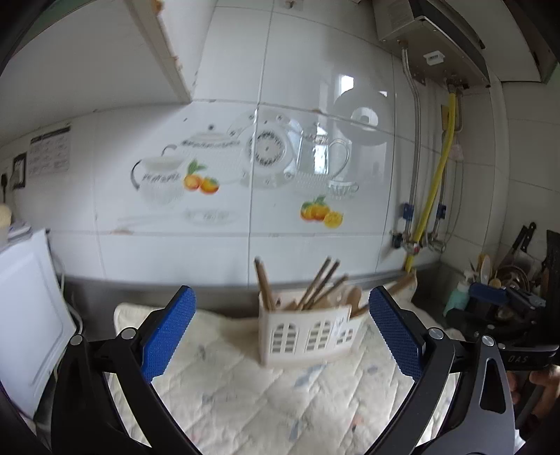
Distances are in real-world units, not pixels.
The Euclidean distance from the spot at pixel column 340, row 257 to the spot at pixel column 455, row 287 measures four hundred four millimetres.
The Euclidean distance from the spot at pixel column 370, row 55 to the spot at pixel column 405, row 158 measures two hundred eighty-three millimetres.
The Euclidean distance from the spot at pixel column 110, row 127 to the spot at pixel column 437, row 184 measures seven hundred forty-eight millimetres.
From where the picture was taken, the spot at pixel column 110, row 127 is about two hundred eighty millimetres away.
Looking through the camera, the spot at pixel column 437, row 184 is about four hundred forty-three millimetres away.
